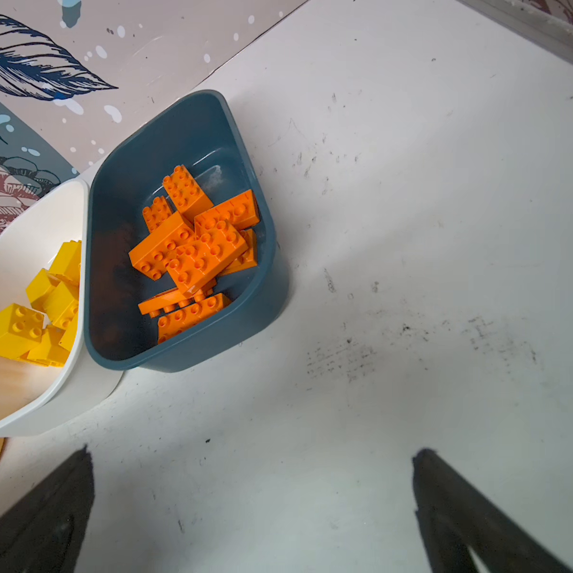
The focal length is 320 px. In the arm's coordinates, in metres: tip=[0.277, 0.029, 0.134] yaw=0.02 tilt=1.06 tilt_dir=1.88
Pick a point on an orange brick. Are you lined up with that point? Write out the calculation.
Orange brick: at (151, 255)
Going straight down, the gripper lands at: (348, 477)
Error right in the picture ≈ -0.153 m
Error up in the picture ≈ 0.171 m
Picture right, in the arm's axes = (cos(yaw), sin(yaw)) = (cos(0.02), sin(0.02)) = (1.000, 0.020)
Picture up, in the arm's axes = (-sin(yaw), cos(yaw)) = (-0.020, 1.000)
Move = error right × picture right + error up × picture up = -0.153 × (1.000, 0.020) + 0.171 × (-0.020, 1.000) = (-0.156, 0.168) m
New position = tip + move = (0.277, 0.029) + (-0.156, 0.168) = (0.121, 0.197) m
Distance to move = √((-0.156)² + 0.168²) = 0.229 m
Lined up (within 0.02 m)? 0.229 ≥ 0.02, so no
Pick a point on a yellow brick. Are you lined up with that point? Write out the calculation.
Yellow brick: at (14, 329)
Going straight down, the gripper lands at: (348, 477)
Error right in the picture ≈ -0.276 m
Error up in the picture ≈ 0.111 m
Picture right, in the arm's axes = (cos(yaw), sin(yaw)) = (cos(0.02), sin(0.02)) = (1.000, 0.020)
Picture up, in the arm's axes = (-sin(yaw), cos(yaw)) = (-0.020, 1.000)
Move = error right × picture right + error up × picture up = -0.276 × (1.000, 0.020) + 0.111 × (-0.020, 1.000) = (-0.278, 0.105) m
New position = tip + move = (0.277, 0.029) + (-0.278, 0.105) = (-0.001, 0.134) m
Distance to move = √((-0.278)² + 0.105²) = 0.297 m
Lined up (within 0.02 m)? 0.297 ≥ 0.02, so no
